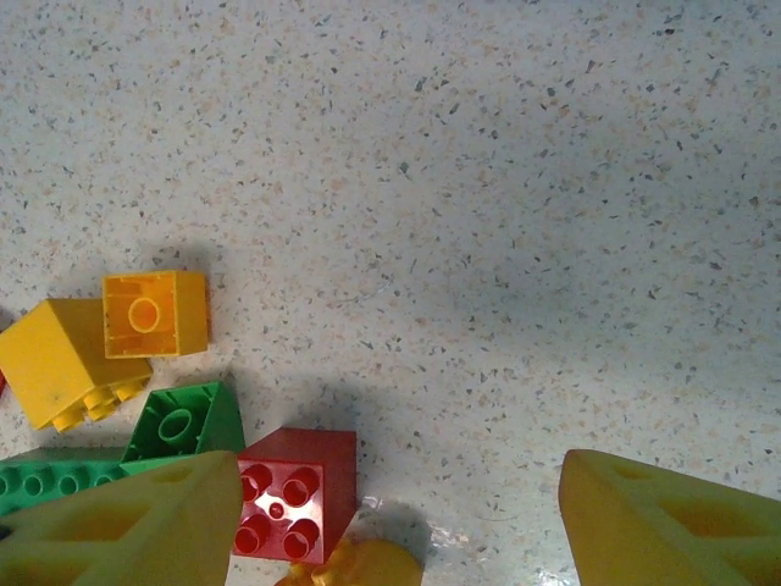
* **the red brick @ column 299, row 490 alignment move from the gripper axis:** Left by 3.1 centimeters; down by 4.7 centimeters.
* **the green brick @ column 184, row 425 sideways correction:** Left by 8.2 centimeters.
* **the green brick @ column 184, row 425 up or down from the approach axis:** Down.
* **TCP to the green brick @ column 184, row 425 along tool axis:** 7.4 centimeters.
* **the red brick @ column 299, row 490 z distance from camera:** 14.9 centimeters.
